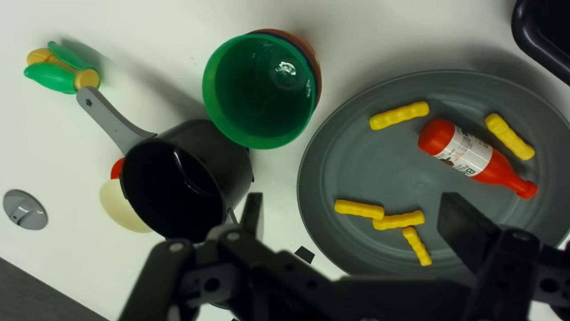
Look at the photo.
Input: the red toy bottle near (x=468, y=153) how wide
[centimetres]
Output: 3.2
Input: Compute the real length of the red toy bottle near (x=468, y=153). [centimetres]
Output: 10.8
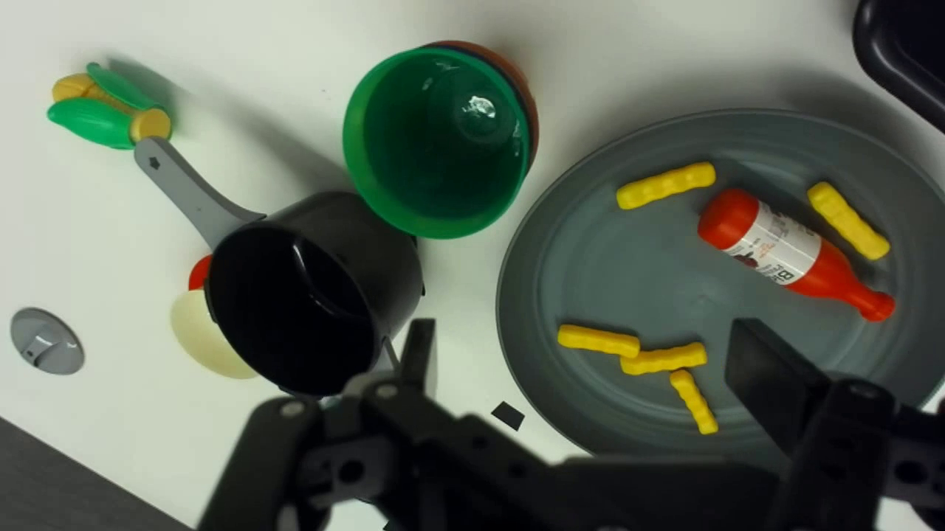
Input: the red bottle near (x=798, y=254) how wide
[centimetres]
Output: 3.2
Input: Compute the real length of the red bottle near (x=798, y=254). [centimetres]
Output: 10.8
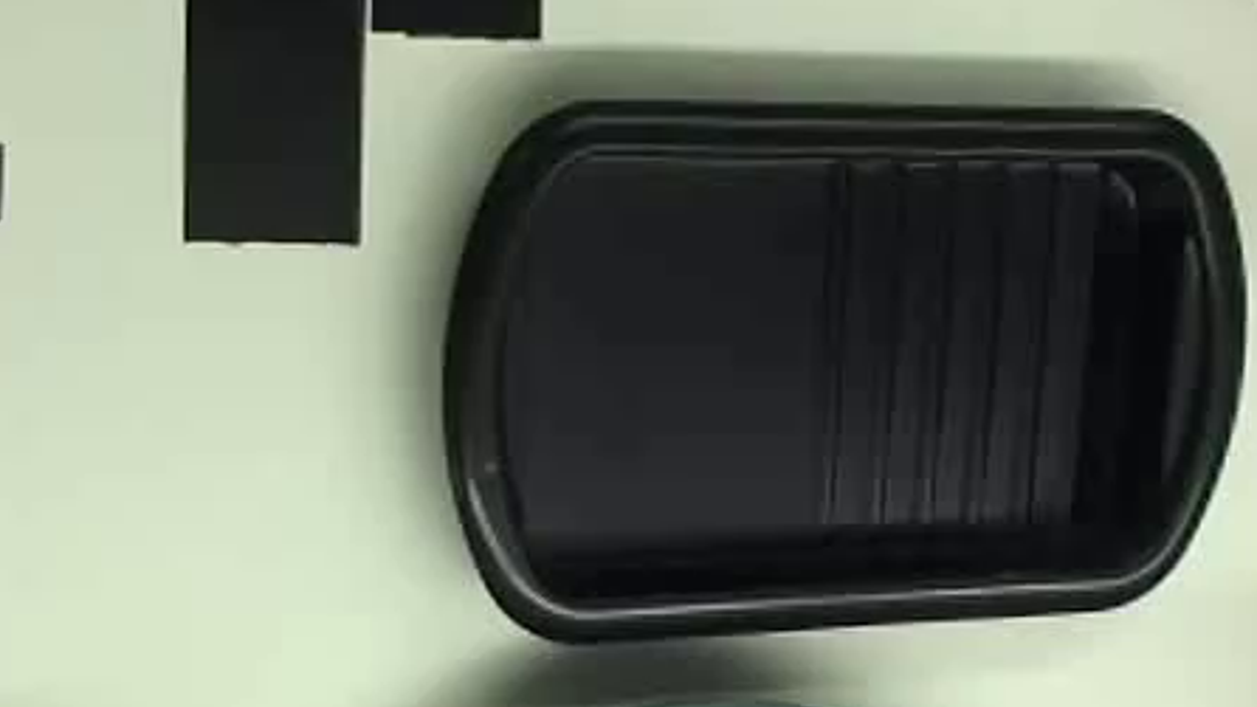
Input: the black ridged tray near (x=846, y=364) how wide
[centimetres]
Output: 15.1
